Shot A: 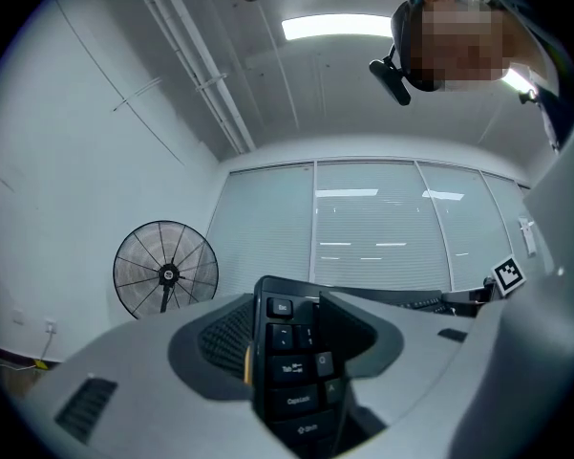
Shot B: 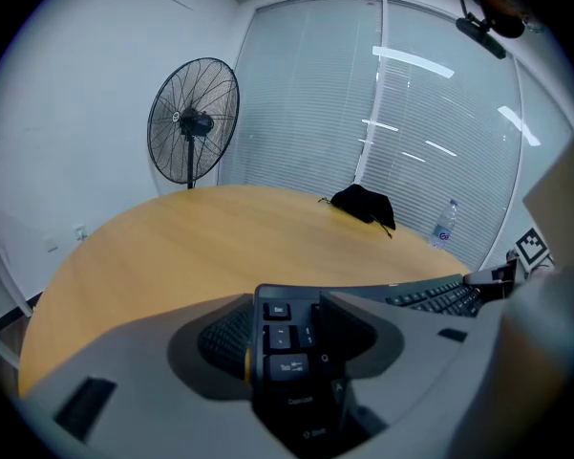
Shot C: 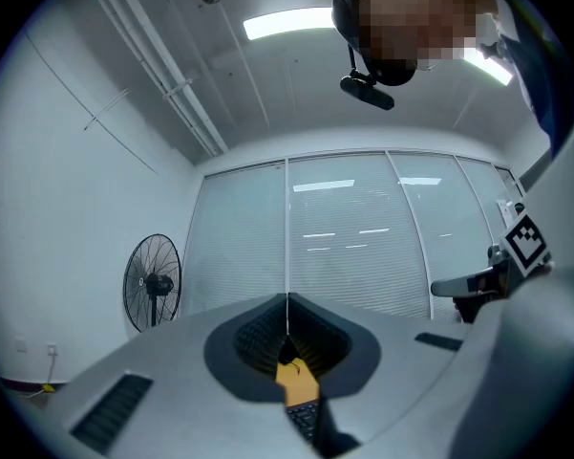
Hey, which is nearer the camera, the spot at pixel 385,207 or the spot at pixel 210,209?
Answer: The spot at pixel 385,207
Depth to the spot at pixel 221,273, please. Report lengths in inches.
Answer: 43.7 in
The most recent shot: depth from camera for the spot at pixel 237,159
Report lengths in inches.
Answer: 57.9 in
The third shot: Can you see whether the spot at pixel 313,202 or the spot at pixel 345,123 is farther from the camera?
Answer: The spot at pixel 345,123
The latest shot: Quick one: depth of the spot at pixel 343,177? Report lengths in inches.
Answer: 47.7 in
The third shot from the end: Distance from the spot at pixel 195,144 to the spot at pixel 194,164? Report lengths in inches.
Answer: 8.1 in
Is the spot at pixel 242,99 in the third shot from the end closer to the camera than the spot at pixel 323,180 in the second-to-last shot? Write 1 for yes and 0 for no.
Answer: 0
